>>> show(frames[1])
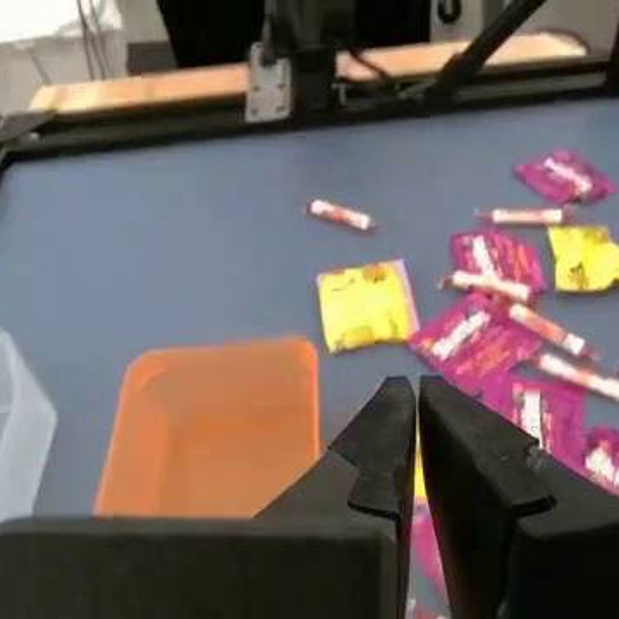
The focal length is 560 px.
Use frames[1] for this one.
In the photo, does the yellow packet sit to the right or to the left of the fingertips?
right
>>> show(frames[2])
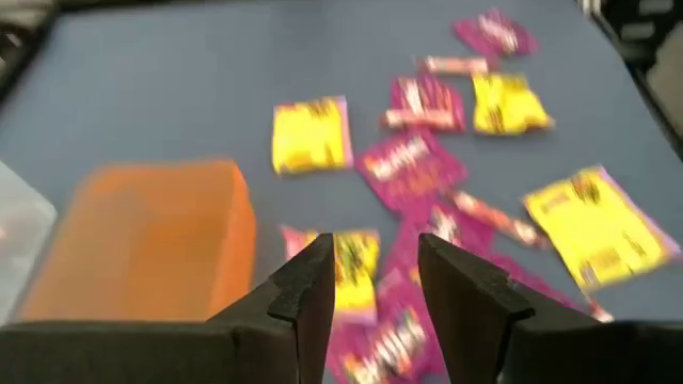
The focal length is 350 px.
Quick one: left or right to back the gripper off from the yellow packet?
left
